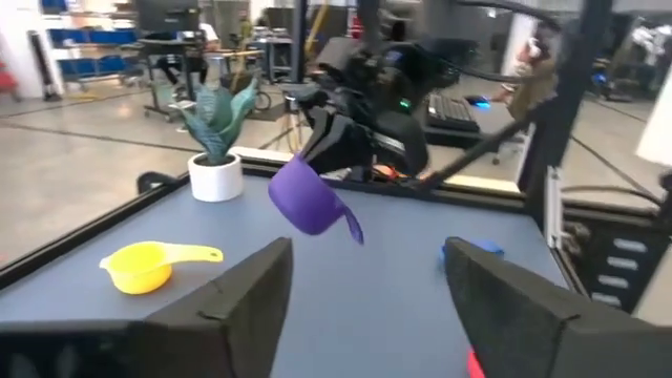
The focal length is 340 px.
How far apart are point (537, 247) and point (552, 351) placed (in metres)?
0.61

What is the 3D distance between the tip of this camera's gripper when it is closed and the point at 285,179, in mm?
196

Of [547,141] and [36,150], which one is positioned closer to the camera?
[547,141]

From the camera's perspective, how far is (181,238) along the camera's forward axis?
560mm

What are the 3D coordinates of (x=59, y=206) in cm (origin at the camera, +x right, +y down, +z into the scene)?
(-207.4, 10.3, 249.5)

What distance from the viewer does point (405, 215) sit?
0.67 m

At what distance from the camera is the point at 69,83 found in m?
5.24

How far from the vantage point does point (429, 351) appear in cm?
38.1

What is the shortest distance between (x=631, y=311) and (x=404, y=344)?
24.99 inches

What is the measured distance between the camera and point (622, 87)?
458.7 cm

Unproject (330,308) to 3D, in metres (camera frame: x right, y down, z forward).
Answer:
(-0.011, 0.148, 0.435)

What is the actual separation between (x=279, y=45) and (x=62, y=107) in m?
3.42

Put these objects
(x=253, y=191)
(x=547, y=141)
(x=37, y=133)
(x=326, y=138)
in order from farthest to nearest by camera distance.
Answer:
(x=37, y=133) → (x=253, y=191) → (x=547, y=141) → (x=326, y=138)

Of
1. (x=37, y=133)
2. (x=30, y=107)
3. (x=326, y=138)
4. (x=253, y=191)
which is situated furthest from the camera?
(x=30, y=107)

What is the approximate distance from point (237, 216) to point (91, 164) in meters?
3.44

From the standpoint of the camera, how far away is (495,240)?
0.60 meters

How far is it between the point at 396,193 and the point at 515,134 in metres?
0.26

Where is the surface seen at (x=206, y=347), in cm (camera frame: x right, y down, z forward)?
(-2.0, 2.4, 5.2)

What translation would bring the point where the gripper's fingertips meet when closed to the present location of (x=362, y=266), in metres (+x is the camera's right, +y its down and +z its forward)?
(0.026, 0.093, 0.406)

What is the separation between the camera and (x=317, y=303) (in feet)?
1.44

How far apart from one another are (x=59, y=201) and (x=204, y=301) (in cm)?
326.6

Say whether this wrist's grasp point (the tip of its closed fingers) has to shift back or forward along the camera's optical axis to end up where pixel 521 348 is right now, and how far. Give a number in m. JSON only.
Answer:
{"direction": "back", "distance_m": 0.040}

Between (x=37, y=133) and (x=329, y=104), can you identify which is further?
(x=37, y=133)

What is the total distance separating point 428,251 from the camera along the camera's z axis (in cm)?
55.9

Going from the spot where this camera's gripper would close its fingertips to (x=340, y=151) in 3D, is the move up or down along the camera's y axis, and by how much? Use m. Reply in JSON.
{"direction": "up", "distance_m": 0.060}

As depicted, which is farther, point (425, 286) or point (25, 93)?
point (25, 93)

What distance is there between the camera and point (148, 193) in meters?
0.67
